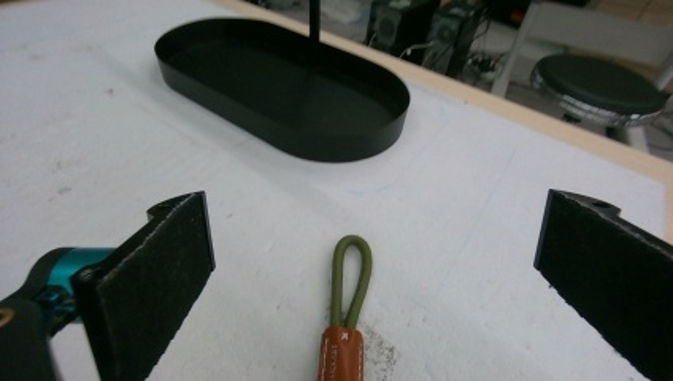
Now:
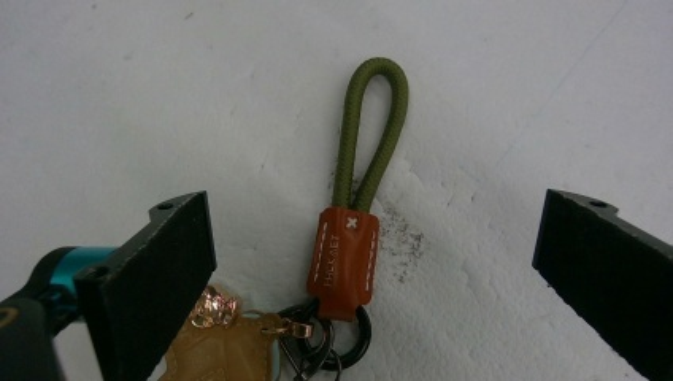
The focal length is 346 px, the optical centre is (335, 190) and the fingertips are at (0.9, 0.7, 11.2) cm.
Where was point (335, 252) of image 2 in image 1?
[335, 357]
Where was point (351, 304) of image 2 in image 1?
out of view
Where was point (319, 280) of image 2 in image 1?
[326, 379]
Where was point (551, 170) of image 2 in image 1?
[470, 298]
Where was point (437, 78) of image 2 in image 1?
[388, 246]
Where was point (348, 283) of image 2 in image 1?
[346, 379]
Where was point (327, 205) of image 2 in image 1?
[327, 327]
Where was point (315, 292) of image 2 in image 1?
out of view
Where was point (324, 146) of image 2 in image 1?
[320, 291]
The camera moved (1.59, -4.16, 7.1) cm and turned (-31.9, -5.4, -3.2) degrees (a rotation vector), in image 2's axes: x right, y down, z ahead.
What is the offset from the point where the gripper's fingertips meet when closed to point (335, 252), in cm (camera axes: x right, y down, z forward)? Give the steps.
Same point in image 1: (335, 357)
Lens distortion: small
With the camera's turn undone = (335, 357) rotated by (31.9, 5.4, 3.2) degrees = (364, 154)
Disparity in y = 154 - 252 = -98 px
Pixels from centre = 154 - 190 = -36 px
Depth = (focal length * move down - pixels from centre * move ahead) / disparity = (346 * (-4.16) - (-36) * 7.1) / (-98) = (-1439.36 - (-255.6)) / (-98) = -1183.76 / (-98) = 12.1 cm
Right of the camera = (x - centre x) * depth / focal length = (335 - 335) * 12.1 / 346 = 0.0 cm
Down from the camera = (y - centre y) * depth / focal length = (252 - 190) * 12.1 / 346 = 2.2 cm
Offset = (right, down, depth) - fingertips = (0.0, 2.2, 12.1) - (0.9, 0.7, 11.2) = (-0.9, 1.5, 0.9) cm
Between the fingers? maybe
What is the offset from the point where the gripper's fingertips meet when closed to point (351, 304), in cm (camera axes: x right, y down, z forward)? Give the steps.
Same point in image 1: out of view, so can't triangulate
Depth ≈ 11.9 cm
Right of the camera = (x - centre x) * depth / focal length = (351 - 335) * 11.9 / 346 = 0.6 cm
Down from the camera = (y - centre y) * depth / focal length = (304 - 190) * 11.9 / 346 = 3.9 cm
Offset = (right, down, depth) - fingertips = (0.6, 3.9, 11.9) - (0.9, 0.7, 11.2) = (-0.3, 3.2, 0.7) cm
Between the fingers? no
